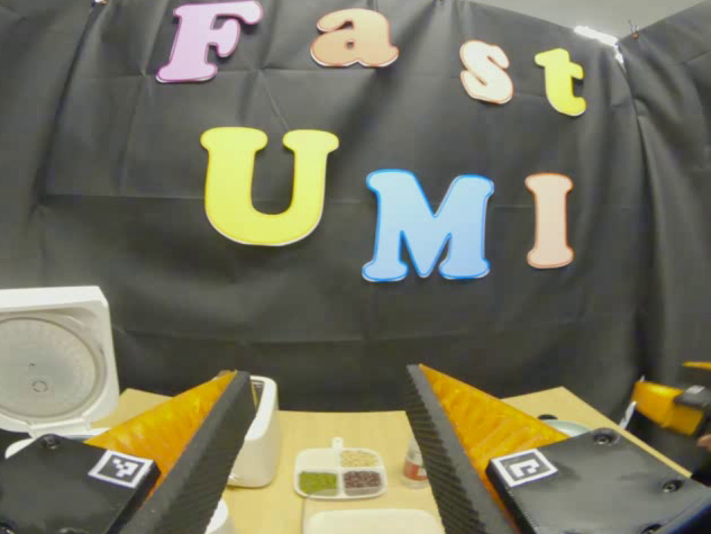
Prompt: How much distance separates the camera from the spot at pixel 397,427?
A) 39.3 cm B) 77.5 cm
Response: B

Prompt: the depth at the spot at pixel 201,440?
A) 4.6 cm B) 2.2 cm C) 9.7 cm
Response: C

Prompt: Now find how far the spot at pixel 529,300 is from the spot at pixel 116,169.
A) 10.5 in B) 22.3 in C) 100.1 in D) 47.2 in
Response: D

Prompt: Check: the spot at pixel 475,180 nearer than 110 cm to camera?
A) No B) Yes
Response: B

